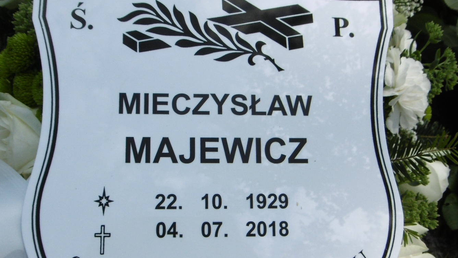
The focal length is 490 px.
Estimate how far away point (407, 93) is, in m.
0.37
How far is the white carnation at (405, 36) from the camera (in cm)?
41.0
